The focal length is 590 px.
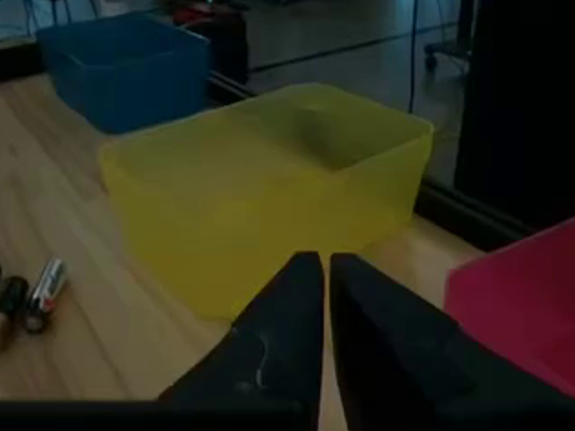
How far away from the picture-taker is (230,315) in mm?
326

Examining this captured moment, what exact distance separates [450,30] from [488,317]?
3589mm

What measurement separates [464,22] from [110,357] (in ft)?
10.504

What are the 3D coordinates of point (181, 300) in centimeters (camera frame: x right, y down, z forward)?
(-6.1, 4.8, 33.6)

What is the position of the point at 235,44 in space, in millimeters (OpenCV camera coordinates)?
(-251, -824, 2790)

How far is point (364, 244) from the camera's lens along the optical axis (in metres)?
0.377

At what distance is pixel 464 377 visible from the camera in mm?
64

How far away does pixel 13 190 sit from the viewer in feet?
1.472

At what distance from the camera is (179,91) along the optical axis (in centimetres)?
54.9

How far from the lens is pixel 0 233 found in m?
0.396

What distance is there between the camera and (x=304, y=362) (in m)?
0.066

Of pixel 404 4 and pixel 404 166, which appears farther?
pixel 404 4

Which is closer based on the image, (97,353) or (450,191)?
(97,353)

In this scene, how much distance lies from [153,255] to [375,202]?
13.8 cm

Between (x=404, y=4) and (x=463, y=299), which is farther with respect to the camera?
(x=404, y=4)

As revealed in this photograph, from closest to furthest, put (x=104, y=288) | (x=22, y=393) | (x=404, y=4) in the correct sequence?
(x=22, y=393) → (x=104, y=288) → (x=404, y=4)

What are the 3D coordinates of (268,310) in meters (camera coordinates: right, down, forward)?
(-0.003, 0.013, 0.080)

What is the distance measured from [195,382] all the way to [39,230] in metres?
0.372

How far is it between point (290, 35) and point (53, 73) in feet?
10.396

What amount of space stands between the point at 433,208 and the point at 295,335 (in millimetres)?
345

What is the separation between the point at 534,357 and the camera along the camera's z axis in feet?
0.896

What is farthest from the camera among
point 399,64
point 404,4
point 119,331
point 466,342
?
point 404,4

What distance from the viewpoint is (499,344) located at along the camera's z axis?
10.10 inches
